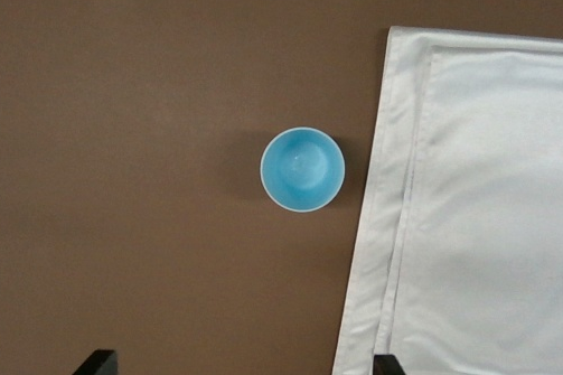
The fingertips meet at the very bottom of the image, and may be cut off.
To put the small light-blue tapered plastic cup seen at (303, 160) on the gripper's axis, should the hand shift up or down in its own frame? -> up
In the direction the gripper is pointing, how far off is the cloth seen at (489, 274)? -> approximately 307 millimetres
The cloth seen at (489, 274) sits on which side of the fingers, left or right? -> right
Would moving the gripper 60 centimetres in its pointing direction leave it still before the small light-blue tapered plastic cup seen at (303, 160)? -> no
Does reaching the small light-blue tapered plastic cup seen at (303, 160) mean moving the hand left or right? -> right
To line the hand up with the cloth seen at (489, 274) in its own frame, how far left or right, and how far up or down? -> right 247 millimetres, then down 36 millimetres
